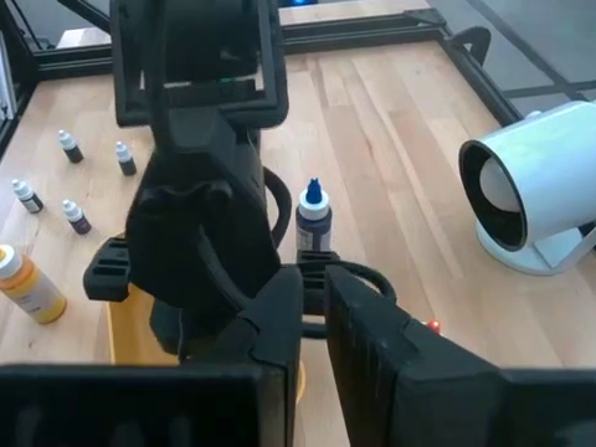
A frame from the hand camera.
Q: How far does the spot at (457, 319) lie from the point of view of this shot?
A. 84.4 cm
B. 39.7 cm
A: B.
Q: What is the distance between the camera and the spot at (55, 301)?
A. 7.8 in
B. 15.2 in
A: B.
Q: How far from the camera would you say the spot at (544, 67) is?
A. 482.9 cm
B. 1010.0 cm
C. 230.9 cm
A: C.
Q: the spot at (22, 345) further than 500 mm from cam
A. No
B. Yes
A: A.
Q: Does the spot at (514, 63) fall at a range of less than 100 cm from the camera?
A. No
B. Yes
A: A.
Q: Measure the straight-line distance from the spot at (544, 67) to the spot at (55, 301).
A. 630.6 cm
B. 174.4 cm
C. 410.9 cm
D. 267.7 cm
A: D.
